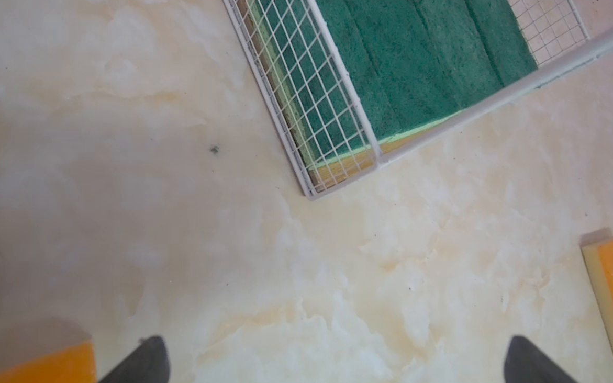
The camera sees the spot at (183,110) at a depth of 216 mm.
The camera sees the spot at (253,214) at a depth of 222 mm.
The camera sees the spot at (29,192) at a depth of 179 mm.
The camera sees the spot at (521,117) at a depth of 367 mm.
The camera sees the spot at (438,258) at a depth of 277 mm.
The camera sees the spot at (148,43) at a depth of 215 mm.
